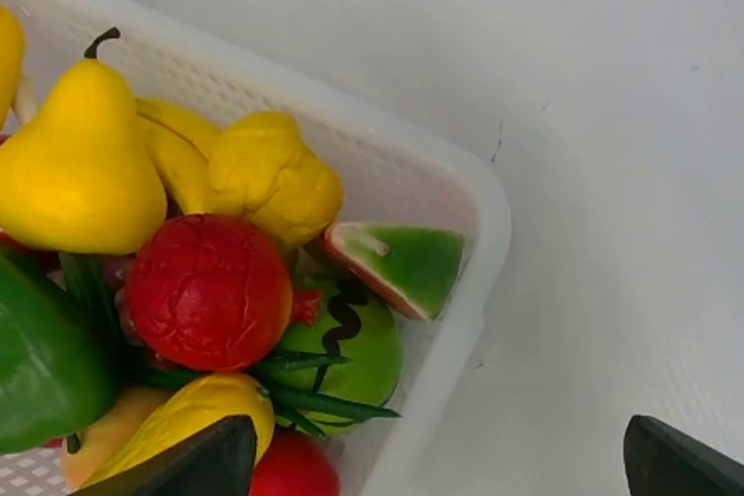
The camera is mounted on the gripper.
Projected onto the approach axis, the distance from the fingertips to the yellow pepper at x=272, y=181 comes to 15.6 centimetres.
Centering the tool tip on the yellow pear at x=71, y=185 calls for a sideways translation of 16.0 centimetres to the left.
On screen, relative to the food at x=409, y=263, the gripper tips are lower.
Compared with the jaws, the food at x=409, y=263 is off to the left.
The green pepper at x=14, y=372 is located 21.4 centimetres from the end effector's fingertips.
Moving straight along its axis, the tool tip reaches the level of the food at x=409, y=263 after 11.0 centimetres.
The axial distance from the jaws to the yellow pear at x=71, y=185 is 15.6 centimetres.
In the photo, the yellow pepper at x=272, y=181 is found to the left of the gripper.
